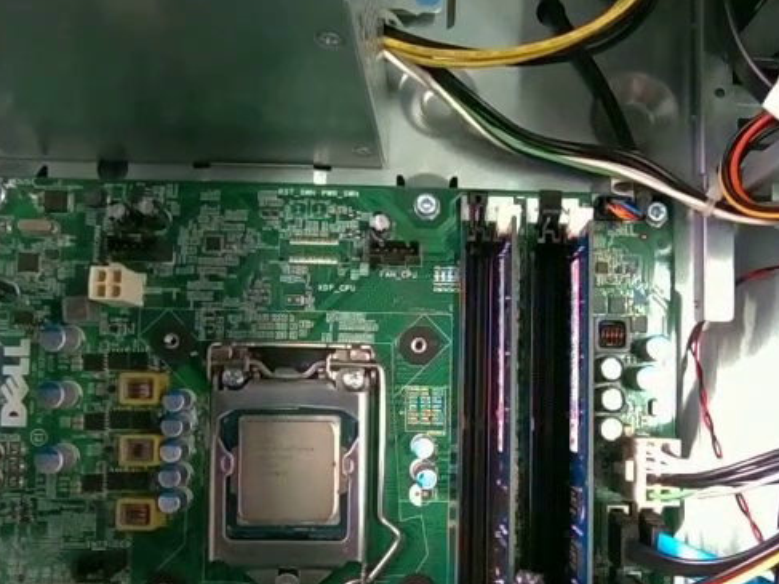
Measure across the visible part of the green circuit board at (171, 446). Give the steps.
Physical size ≈ 13.6 cm
Opposite edges: (0, 446), (453, 446)
Size in pixels = 453 − 0 = 453 px
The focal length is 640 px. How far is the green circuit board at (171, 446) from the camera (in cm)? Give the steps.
Depth = focal length × physical size ÷ size in pixels = 640 × 13.6 ÷ 453 = 19.2 cm
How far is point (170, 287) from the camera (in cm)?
19.3
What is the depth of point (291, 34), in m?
0.13
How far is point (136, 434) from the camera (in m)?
0.19
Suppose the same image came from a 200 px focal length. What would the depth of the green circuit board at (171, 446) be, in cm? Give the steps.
Depth = focal length × physical size ÷ size in pixels = 200 × 13.6 ÷ 453 = 6.0 cm
